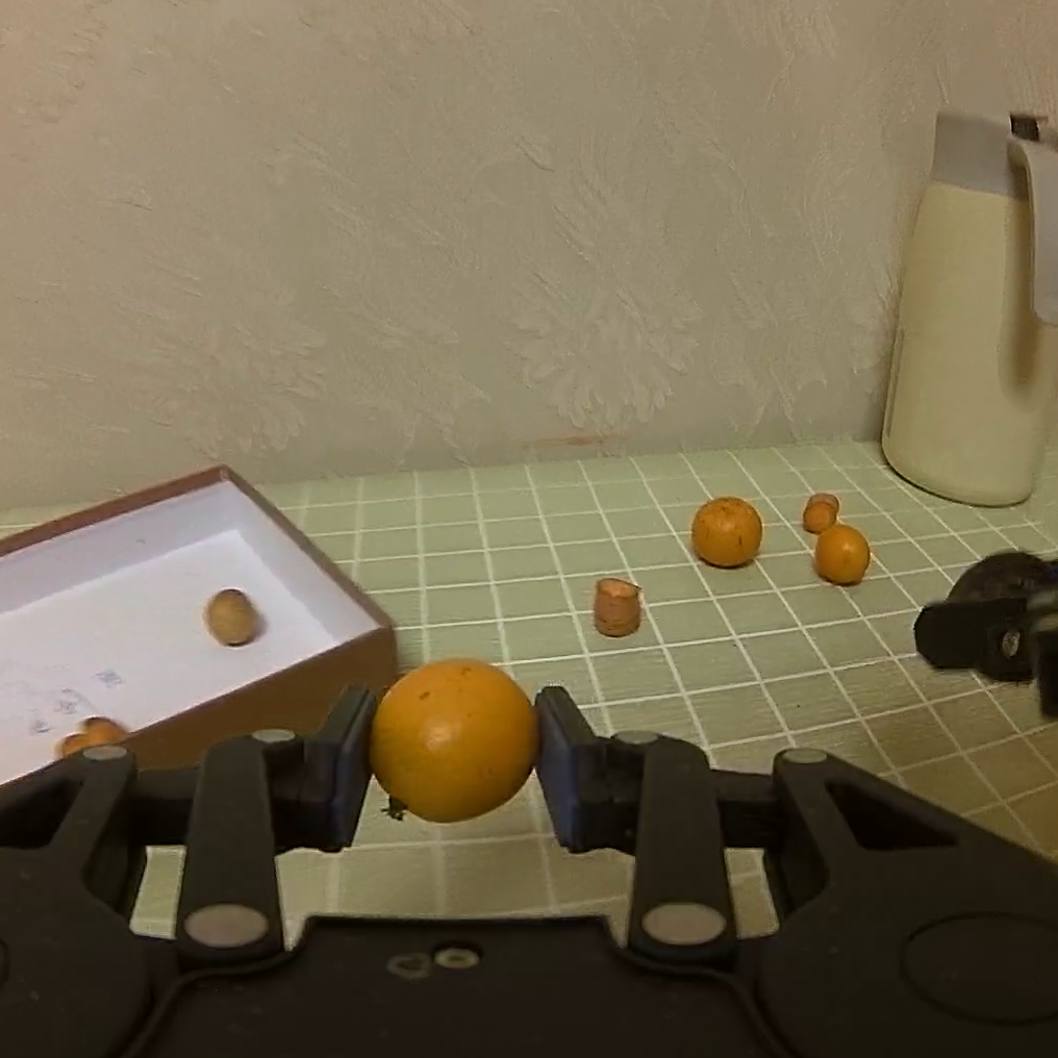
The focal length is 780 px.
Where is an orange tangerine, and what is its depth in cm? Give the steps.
Location: (454, 731)
Edges: (454, 658), (454, 823)
Size in pixels = 823 − 658 = 165 px
True size ≈ 3.0 cm
Depth = focal length × true size ÷ size in pixels = 780 × 3.0 ÷ 165 = 14.2 cm
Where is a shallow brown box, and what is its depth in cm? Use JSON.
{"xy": [310, 677], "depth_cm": 30.1}
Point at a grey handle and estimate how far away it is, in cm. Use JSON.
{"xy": [1052, 240], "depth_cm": 33.6}
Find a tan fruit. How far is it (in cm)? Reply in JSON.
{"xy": [229, 616], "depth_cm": 37.1}
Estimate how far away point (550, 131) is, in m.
0.468
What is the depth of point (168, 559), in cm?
46.0
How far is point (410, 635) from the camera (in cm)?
38.6
